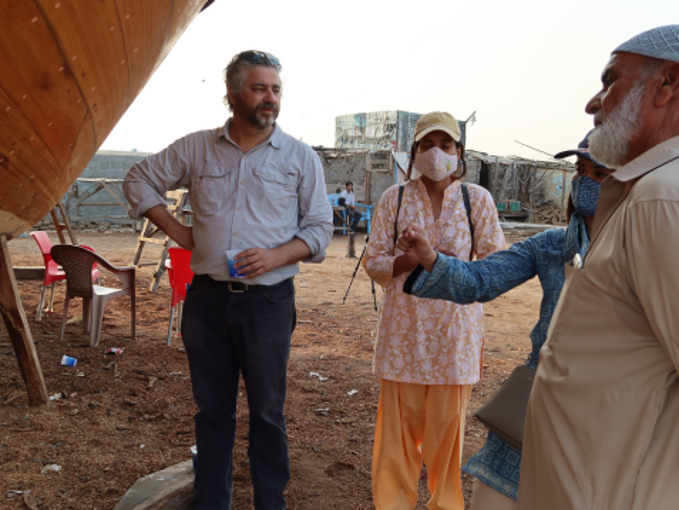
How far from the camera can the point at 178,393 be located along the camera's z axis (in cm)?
408

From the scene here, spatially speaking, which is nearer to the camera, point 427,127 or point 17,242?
point 427,127

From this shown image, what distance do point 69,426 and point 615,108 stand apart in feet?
11.1

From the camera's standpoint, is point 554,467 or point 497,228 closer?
point 554,467

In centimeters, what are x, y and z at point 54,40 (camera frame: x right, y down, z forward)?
(-93, -70, 185)

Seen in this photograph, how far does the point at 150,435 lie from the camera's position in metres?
3.36

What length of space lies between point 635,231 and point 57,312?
671cm

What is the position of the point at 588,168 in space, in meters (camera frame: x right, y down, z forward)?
(0.72, -0.25, 1.70)

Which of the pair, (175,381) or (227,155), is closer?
(227,155)

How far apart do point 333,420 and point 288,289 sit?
1.65m

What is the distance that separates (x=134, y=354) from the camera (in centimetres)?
500

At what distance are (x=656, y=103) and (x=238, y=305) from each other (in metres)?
1.62

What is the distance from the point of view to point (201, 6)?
344 centimetres

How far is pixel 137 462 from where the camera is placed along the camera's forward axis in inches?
118

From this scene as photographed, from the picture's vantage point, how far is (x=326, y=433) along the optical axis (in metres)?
3.51

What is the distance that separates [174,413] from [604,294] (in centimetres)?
327

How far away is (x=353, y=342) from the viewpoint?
5.81 m

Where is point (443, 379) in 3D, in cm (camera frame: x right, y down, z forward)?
(42, 50, 234)

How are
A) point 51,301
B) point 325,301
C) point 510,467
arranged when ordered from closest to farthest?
point 510,467 → point 51,301 → point 325,301

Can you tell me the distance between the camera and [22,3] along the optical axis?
1579 millimetres

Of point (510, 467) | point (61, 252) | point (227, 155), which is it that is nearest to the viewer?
point (510, 467)

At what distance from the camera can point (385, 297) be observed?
2.47m

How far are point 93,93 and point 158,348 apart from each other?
3178 millimetres
